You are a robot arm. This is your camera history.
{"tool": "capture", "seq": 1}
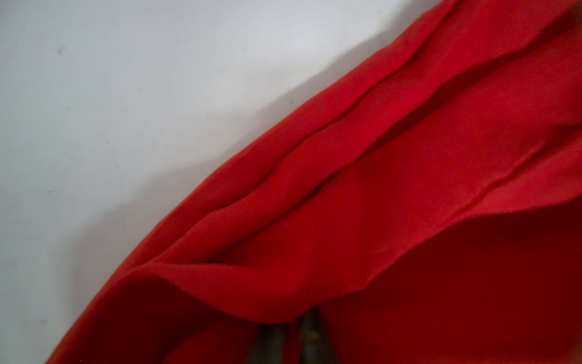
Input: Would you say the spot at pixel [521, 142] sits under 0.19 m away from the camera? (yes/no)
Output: Yes.
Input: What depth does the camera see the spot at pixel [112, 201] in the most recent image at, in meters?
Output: 0.108 m.
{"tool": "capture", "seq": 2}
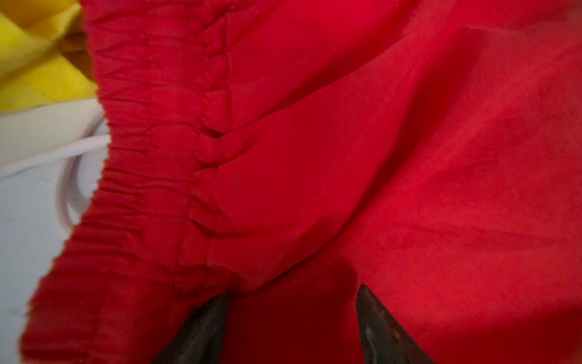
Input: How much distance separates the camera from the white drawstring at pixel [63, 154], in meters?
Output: 0.085 m.
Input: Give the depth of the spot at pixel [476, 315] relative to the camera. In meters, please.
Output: 0.100 m.
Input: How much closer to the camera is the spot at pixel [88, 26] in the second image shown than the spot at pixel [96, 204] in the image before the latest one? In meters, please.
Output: 0.035 m.
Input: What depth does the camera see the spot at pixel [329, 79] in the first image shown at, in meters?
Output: 0.101 m.
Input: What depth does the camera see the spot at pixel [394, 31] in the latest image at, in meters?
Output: 0.100 m.
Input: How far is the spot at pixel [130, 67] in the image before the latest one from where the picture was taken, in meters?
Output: 0.108 m.
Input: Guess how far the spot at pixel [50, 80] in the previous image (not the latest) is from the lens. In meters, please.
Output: 0.110 m.
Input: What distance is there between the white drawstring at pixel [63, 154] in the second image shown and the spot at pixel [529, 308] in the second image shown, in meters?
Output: 0.220 m.
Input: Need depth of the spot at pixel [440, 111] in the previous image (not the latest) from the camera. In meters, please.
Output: 0.084 m.
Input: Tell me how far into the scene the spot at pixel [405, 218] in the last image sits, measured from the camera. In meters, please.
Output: 0.103 m.
